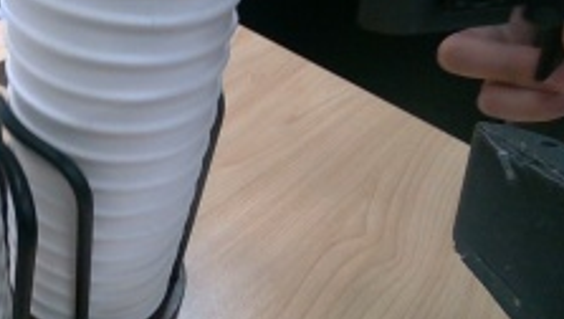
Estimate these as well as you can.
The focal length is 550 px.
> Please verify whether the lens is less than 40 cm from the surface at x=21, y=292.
Yes
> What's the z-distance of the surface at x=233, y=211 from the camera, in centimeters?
37.8
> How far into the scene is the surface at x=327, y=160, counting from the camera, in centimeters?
45.5
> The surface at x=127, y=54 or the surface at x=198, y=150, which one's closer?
surface at x=127, y=54
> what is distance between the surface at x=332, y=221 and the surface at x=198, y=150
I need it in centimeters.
19.7
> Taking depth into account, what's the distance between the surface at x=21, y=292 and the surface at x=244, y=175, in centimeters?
23.5
